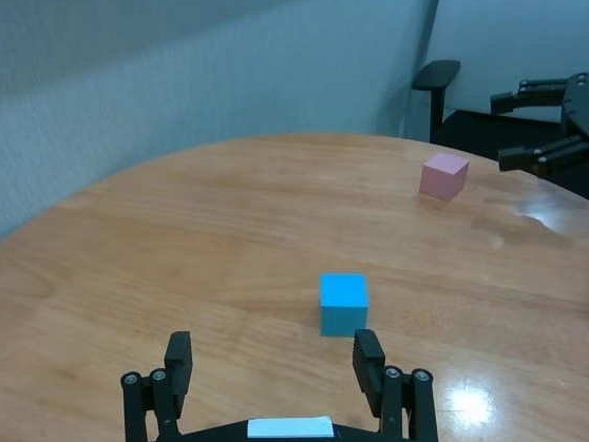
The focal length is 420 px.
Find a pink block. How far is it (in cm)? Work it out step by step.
Location: (444, 172)
Edge pixels: (438, 198), (449, 154)
Apparent size = √((449 − 438)² + (198 − 154)²) = 45 px
Real size ≈ 4.3 cm
Depth = focal length × real size ÷ apparent size = 420 × 4.3 ÷ 45 = 40.1 cm
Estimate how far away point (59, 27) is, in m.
0.41
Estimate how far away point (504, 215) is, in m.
0.36
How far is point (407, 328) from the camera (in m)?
0.28
